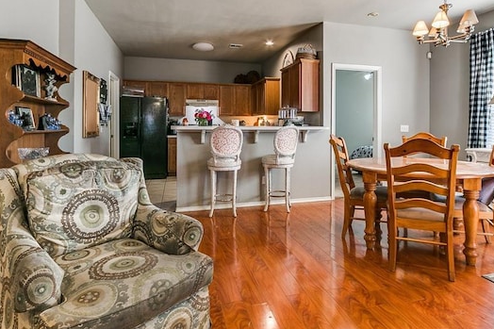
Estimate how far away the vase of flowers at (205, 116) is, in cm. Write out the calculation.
Endpoints: (194, 116), (213, 116)
Real size ≈ 25.7 cm
Apparent size = 213 − 194 = 19 px
Focal length ≈ 320 px
Distance = focal length × real size / apparent size = 320 × 25.7 / 19 = 432.8 cm
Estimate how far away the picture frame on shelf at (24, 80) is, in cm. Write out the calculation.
Endpoints: (26, 65), (26, 95)
Real size ≈ 22.8 cm
Apparent size = 95 − 65 = 30 px
Distance = focal length × real size / apparent size = 320 × 22.8 / 30 = 243.2 cm
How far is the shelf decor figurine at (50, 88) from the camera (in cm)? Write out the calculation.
Endpoints: (50, 72), (52, 100)
Real size ≈ 23.8 cm
Apparent size = √((52 − 50)² + (100 − 72)²) = 28 px
Distance = focal length × real size / apparent size = 320 × 23.8 / 28 = 272.0 cm
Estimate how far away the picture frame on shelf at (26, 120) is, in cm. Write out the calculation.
Endpoints: (23, 106), (29, 130)
Real size ≈ 18.8 cm
Apparent size = √((29 − 23)² + (130 − 106)²) = 25 px
Distance = focal length × real size / apparent size = 320 × 18.8 / 25 = 240.6 cm
